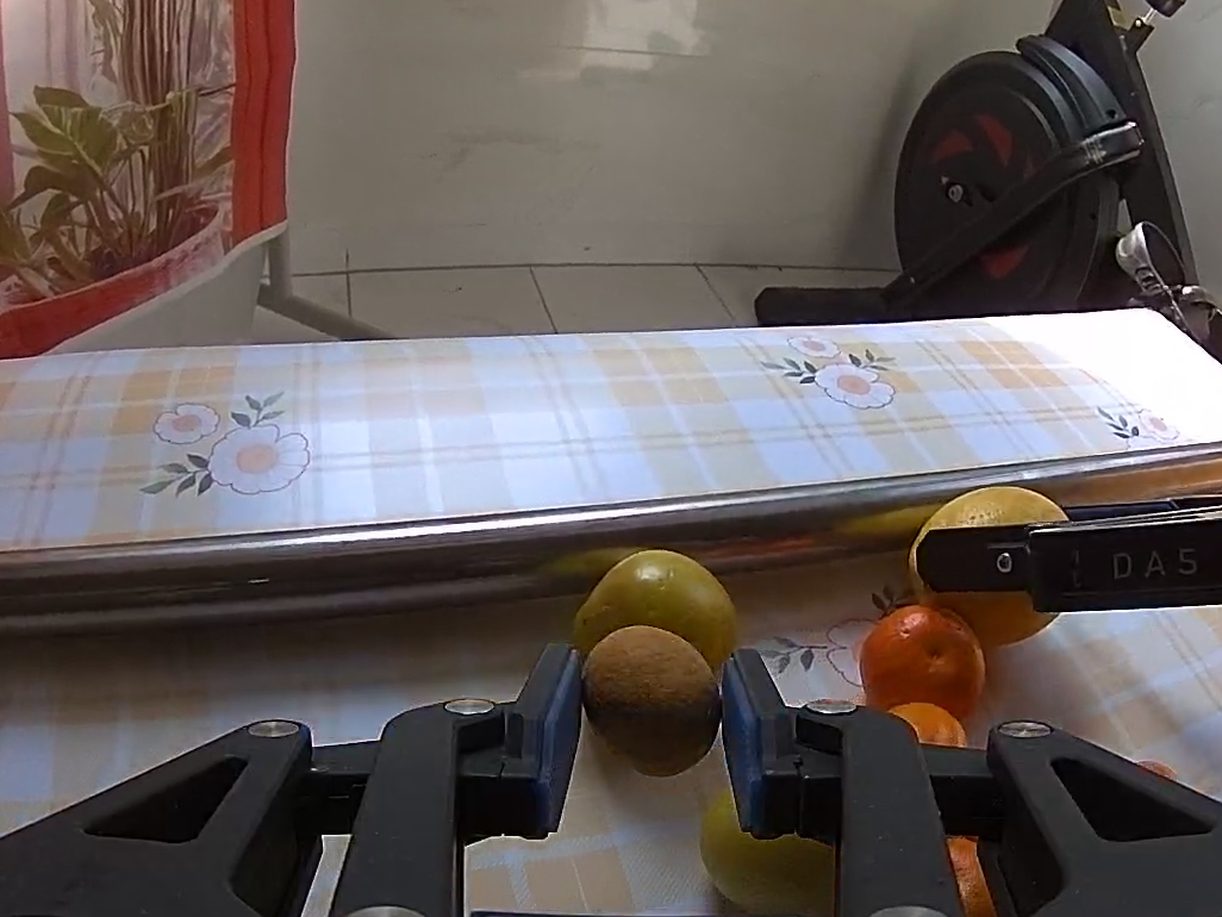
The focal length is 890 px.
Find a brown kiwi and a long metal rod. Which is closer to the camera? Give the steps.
Brown kiwi: at (652, 702), depth: about 13.9 cm
Long metal rod: at (387, 567), depth: about 25.5 cm
Depths: 13.9 < 25.5
Closer: brown kiwi
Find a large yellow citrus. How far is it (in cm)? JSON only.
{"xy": [996, 616], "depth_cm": 27.0}
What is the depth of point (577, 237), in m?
1.454
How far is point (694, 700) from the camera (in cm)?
14.0
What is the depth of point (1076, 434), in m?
0.425
